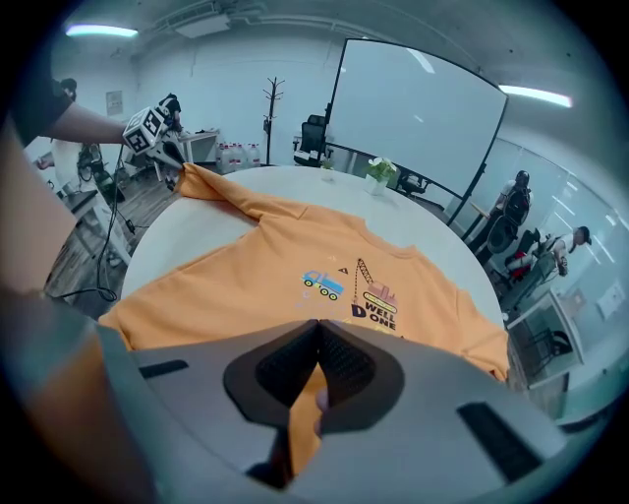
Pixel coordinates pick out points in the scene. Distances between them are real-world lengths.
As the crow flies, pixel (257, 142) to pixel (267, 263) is 317.6 centimeters.
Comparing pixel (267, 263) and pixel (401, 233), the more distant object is pixel (401, 233).
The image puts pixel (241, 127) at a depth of 213.7 centimeters.
